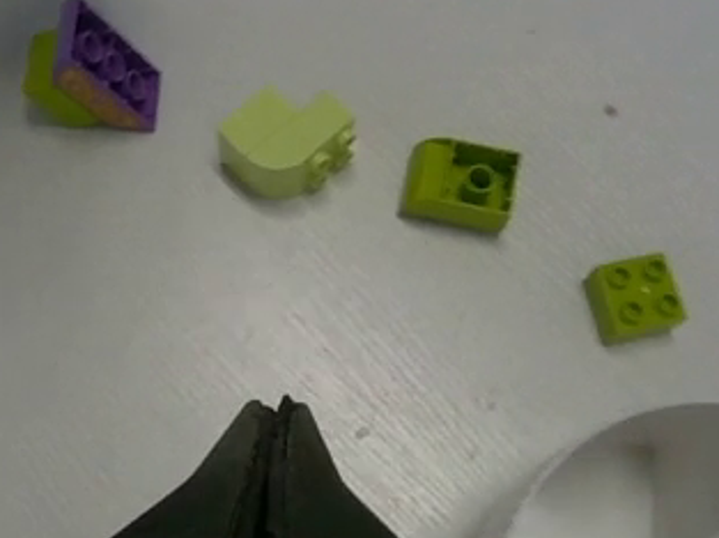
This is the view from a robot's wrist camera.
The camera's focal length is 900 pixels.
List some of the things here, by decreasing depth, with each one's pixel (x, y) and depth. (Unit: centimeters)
1. green toy block: [449, 180], 39.3 cm
2. light green toy block: [37, 81], 39.3 cm
3. light green toy block: [276, 150], 38.4 cm
4. green toy block: [639, 297], 38.1 cm

